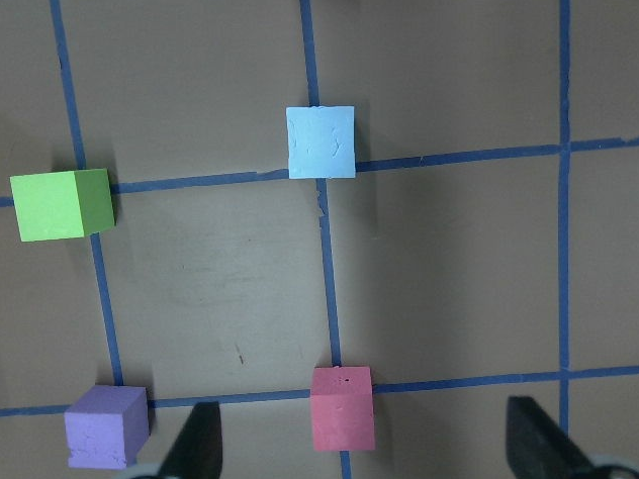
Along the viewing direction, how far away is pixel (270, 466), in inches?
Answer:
20.6 inches
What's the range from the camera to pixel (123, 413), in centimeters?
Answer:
46.4 centimeters
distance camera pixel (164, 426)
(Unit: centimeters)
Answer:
51.9 centimeters
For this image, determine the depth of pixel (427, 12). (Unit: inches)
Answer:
17.2 inches
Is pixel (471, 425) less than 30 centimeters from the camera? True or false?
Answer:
False
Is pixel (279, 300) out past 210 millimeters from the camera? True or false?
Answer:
True
